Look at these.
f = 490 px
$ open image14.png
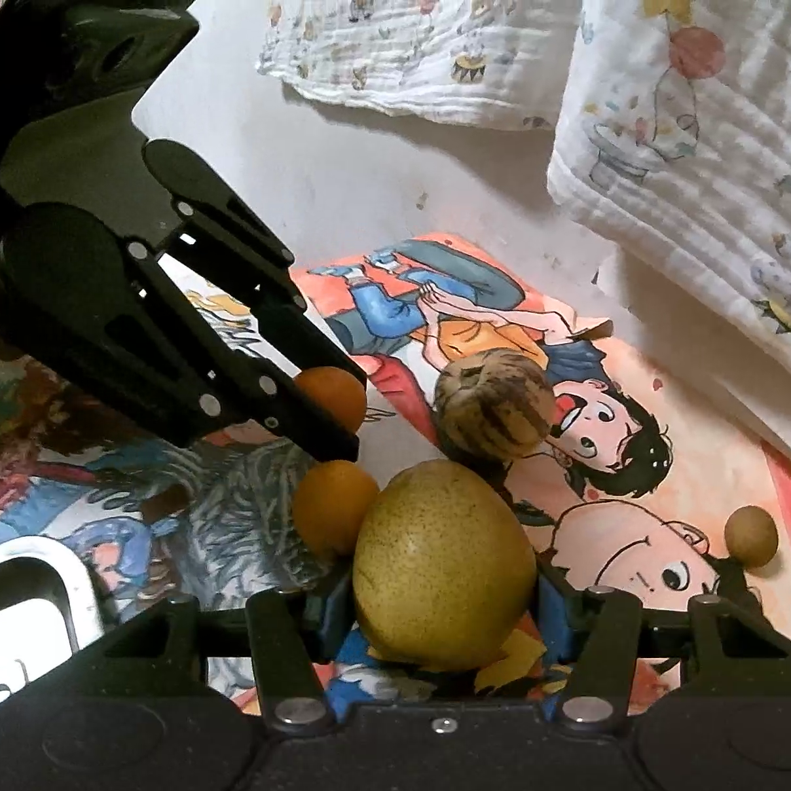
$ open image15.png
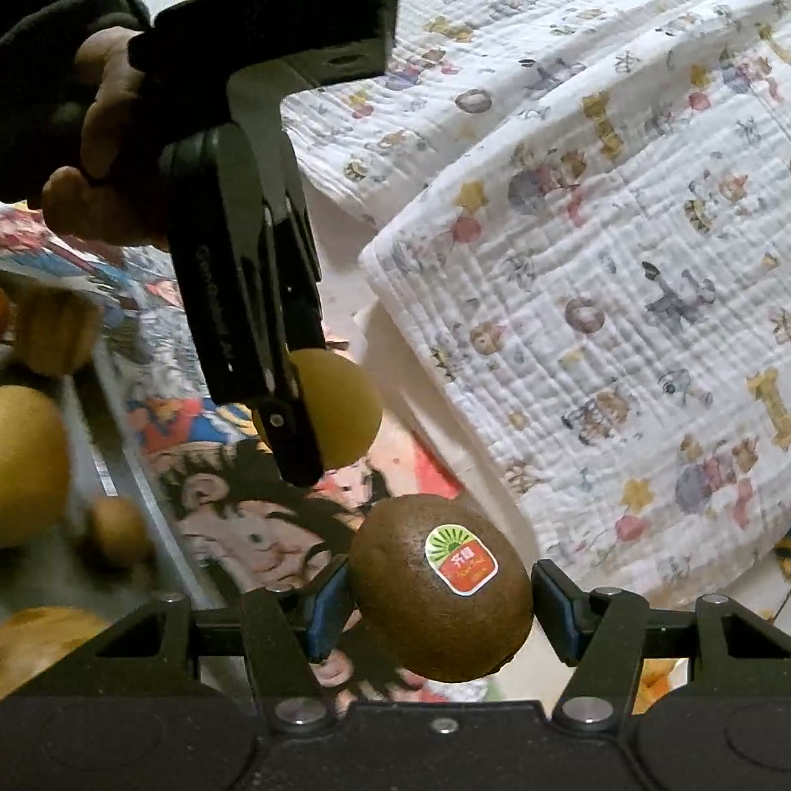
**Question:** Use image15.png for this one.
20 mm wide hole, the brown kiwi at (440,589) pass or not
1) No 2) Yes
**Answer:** 1

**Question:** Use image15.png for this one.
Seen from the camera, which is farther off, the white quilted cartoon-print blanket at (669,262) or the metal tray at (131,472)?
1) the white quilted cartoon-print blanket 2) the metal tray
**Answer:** 1

